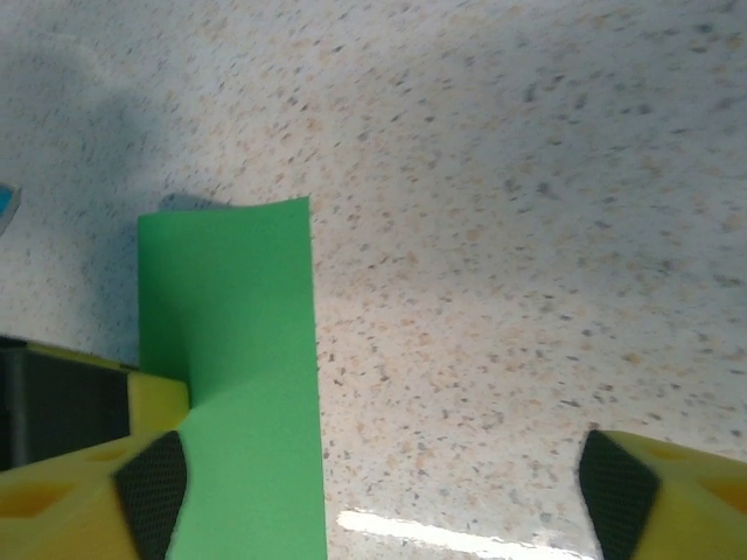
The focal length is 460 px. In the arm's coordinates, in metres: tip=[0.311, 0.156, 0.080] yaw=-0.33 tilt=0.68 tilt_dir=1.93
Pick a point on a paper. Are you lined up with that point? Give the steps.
Paper: pixel (227, 291)
Going straight down, the gripper lands at: (478, 393)
Offset right in the image ≈ -0.117 m
Offset up in the image ≈ 0.038 m
Image right, in the arm's axes = (cos(yaw), sin(yaw)) = (cos(-0.33), sin(-0.33)) = (0.946, -0.324)
Image up, in the arm's axes = (-sin(yaw), cos(yaw)) = (0.324, 0.946)
Move = offset right × image right + offset up × image up = -0.117 × (0.946, -0.324) + 0.038 × (0.324, 0.946) = (-0.098, 0.074) m
New position = tip + move = (0.311, 0.156) + (-0.098, 0.074) = (0.213, 0.230) m
Length of the move = √((-0.098)² + 0.074²) = 0.123 m
Lined up (within 0.02 m)? 0.123 ≥ 0.02, so no
